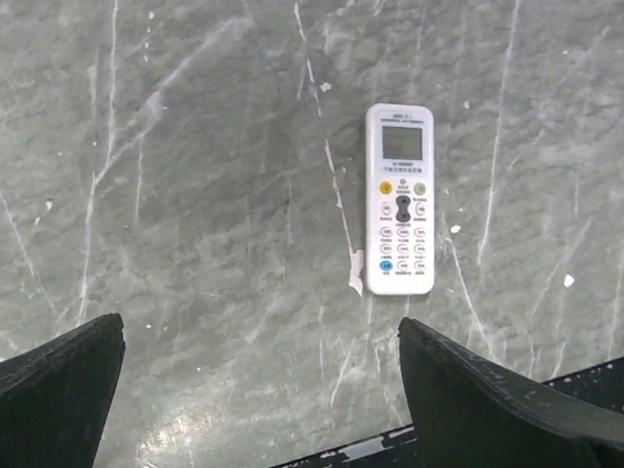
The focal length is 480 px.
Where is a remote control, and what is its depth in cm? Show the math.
Location: (399, 125)
Opposite edges: (399, 294), (401, 105)
Apparent size = sqrt((401 - 399)^2 + (294 - 105)^2) = 189 px
Actual size ≈ 13.0 cm
Depth = focal length * actual size / apparent size = 480 * 13.0 / 189 = 33.0 cm
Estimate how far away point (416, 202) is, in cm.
33.2
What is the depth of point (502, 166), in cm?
36.9
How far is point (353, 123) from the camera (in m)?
0.348
